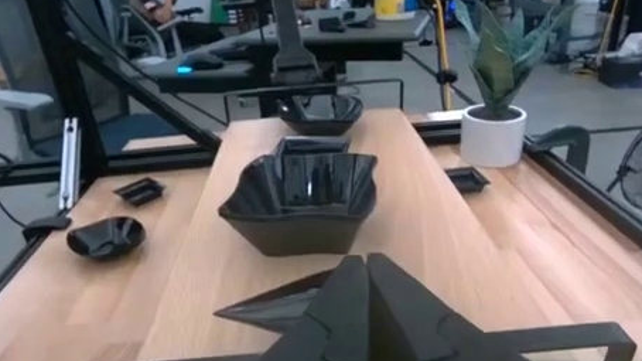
Which sits further from the lens, the surface at <337, 64> or the deep wavy plate @ <301, 200>?

surface at <337, 64>

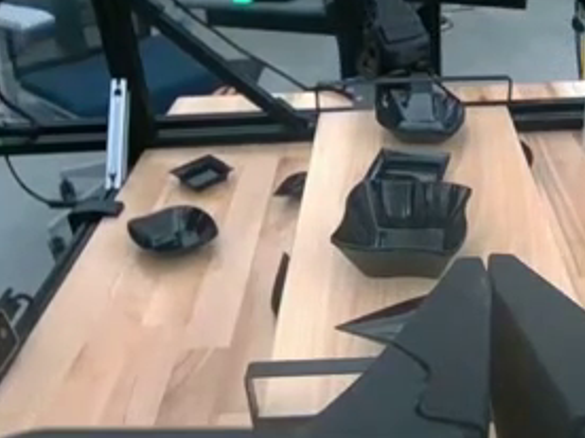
Which sits further from the lens, the surface at <295, 337> or the surface at <153, 149>?

surface at <153, 149>

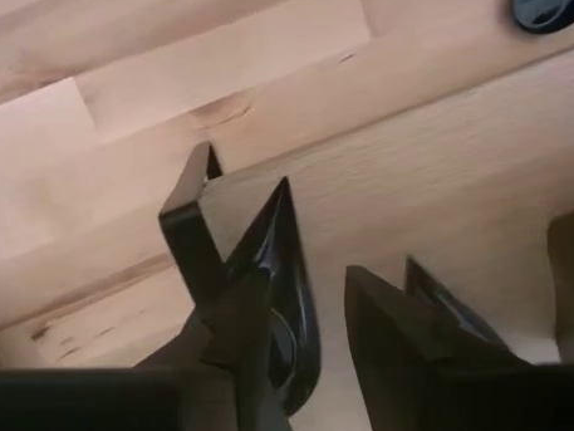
Which sits further from the lens, the surface at <227, 273> or the surface at <312, 398>?

surface at <312, 398>

